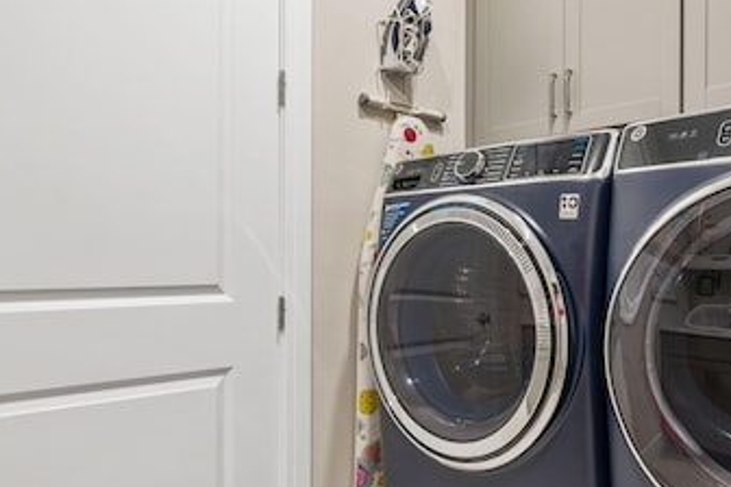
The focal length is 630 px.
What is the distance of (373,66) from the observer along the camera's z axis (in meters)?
1.94

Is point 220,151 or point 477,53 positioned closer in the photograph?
point 220,151

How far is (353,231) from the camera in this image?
187cm

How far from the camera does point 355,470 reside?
69.2 inches

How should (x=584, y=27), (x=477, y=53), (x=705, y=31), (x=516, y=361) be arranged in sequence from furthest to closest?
(x=477, y=53), (x=584, y=27), (x=705, y=31), (x=516, y=361)

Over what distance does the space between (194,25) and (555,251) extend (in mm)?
1031

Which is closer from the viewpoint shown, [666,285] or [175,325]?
[666,285]

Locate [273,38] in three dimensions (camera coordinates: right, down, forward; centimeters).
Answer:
(-23, -53, 174)

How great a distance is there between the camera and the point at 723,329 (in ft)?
3.15

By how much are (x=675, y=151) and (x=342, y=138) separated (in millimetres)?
1005

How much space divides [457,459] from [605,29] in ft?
4.02

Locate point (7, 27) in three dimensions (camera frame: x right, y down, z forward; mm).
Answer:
(-696, -419, 1373)

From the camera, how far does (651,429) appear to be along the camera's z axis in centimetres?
100

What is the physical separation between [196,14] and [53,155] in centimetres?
49

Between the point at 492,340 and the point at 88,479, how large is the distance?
0.94 metres

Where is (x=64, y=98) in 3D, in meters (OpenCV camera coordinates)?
(-0.62, -0.30, 1.43)

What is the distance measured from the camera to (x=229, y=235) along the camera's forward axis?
5.36ft

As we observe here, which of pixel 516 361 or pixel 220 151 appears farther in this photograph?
pixel 220 151

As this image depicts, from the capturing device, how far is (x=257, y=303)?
167 centimetres

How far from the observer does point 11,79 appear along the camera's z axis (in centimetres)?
137

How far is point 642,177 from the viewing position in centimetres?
109

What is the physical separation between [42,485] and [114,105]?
0.83 metres

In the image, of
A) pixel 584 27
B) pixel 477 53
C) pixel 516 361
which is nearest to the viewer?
pixel 516 361
